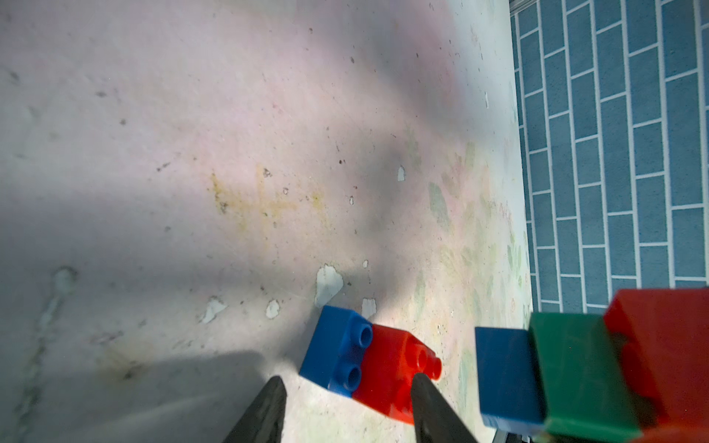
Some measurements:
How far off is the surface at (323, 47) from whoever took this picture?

That's 12 cm.

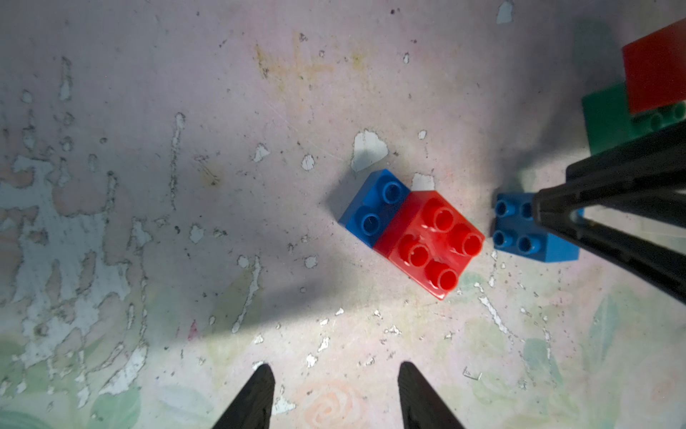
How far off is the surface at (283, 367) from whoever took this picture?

That's 13 cm.

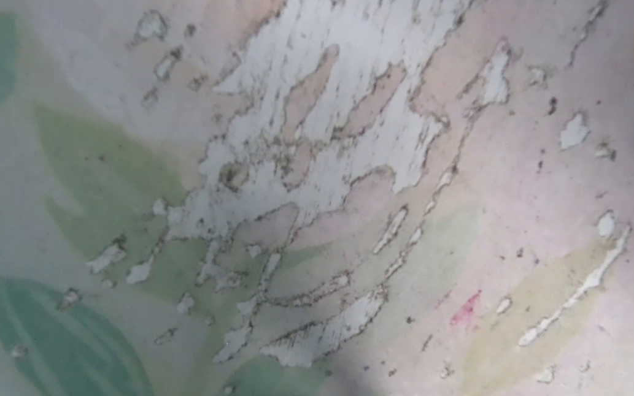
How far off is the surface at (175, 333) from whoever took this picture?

That's 9 cm.

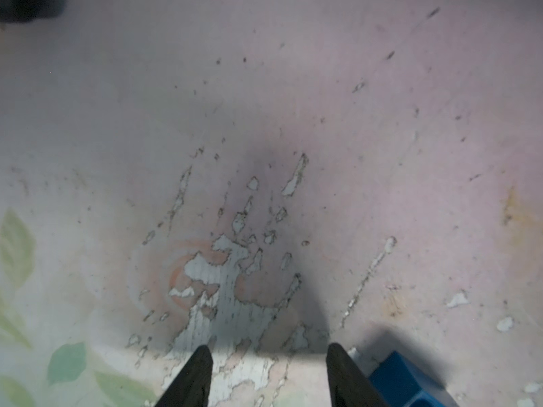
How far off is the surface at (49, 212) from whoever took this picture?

That's 9 cm.

